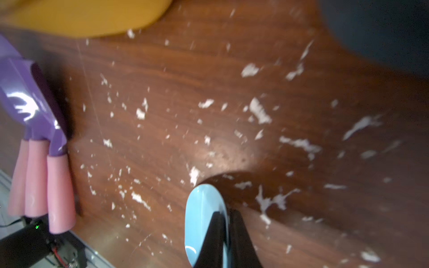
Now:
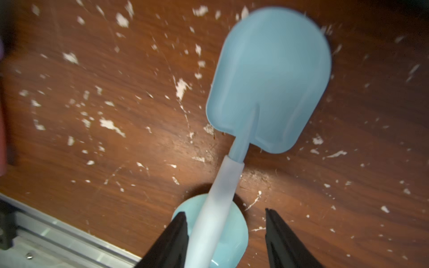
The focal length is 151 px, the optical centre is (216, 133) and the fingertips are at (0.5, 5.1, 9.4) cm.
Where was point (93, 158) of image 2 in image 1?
[129, 222]
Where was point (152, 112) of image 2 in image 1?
[170, 193]
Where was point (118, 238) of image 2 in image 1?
out of view
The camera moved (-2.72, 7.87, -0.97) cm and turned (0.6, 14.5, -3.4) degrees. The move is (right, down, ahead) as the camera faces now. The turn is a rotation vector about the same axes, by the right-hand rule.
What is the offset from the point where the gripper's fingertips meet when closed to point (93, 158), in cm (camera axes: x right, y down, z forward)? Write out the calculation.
Match in image 1: (129, 222)
Lens distortion: small
Without the rotation = (129, 222) rotated by (-0.6, -14.5, 3.4) degrees = (60, 236)
Parallax in y = 236 - 158 = 78 px
Pixels from centre = 236 - 133 = 103 px
Depth = (focal length × move down - pixels from centre × move ahead) / parallax = (151 × 7.87 - 103 × (-0.97)) / 78 = (1188.37 - (-99.91)) / 78 = 1288.28 / 78 = 16.5 cm
Right of the camera ≈ -13.5 cm
Down from the camera ≈ 2.5 cm
From the fingertips = (right, down, depth) - fingertips = (-13.5, 2.5, 16.5) - (0.5, 5.1, 9.4) = (-14.0, -2.6, 7.1) cm
Between the fingers? no
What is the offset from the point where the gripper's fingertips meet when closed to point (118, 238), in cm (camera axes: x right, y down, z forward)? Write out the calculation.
Match in image 1: out of view, so can't triangulate
Depth by eye ≈ 18.3 cm
Right of the camera ≈ -11.9 cm
Down from the camera ≈ 11.9 cm
From the fingertips = (right, down, depth) - fingertips = (-11.9, 11.9, 18.3) - (0.5, 5.1, 9.4) = (-12.4, 6.8, 8.9) cm
Between the fingers? no
